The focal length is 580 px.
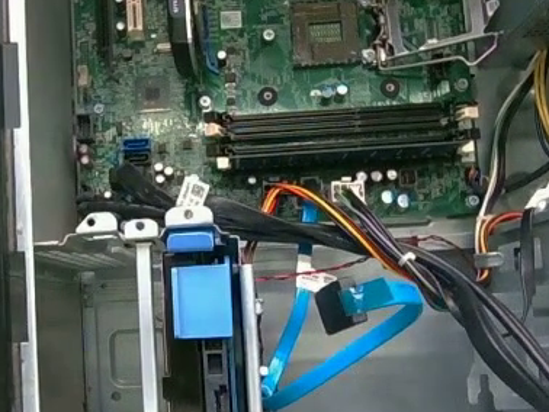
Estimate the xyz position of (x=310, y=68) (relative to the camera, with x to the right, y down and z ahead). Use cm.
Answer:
(2.1, -8.4, 37.2)

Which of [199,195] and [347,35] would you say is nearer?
[199,195]

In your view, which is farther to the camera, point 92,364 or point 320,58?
point 320,58

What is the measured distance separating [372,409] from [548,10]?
0.24 m

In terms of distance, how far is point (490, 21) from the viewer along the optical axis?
0.36 m

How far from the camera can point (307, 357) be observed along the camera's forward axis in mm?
358

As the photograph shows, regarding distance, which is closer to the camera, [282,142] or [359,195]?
[359,195]

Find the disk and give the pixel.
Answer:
(204, 298)

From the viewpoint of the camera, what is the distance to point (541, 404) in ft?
0.78

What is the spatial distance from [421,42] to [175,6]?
0.16m

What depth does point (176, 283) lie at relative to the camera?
0.669 ft

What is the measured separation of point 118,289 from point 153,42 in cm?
15.7

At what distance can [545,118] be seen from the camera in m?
0.35

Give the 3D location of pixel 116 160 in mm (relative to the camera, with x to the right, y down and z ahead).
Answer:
(-97, -28, 349)

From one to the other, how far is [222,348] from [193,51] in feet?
0.57

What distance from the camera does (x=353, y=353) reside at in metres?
0.25

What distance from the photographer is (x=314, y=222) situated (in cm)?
31.0

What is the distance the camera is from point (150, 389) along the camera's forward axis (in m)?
0.20
